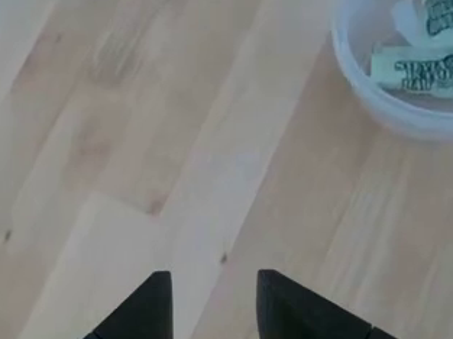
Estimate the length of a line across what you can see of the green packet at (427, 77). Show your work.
True size ≈ 2.5 cm
Opposite edges: (427, 48), (427, 94)
Size in the image = 94 − 48 = 46 px
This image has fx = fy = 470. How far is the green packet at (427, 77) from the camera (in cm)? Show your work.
Distance = focal length × true size / size in the image = 470 × 2.5 / 46 = 25.5 cm
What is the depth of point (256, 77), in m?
0.28
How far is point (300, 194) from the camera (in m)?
0.26
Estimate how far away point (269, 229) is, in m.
0.26
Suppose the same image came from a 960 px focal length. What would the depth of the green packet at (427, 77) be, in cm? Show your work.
Distance = focal length × true size / size in the image = 960 × 2.5 / 46 = 52.2 cm
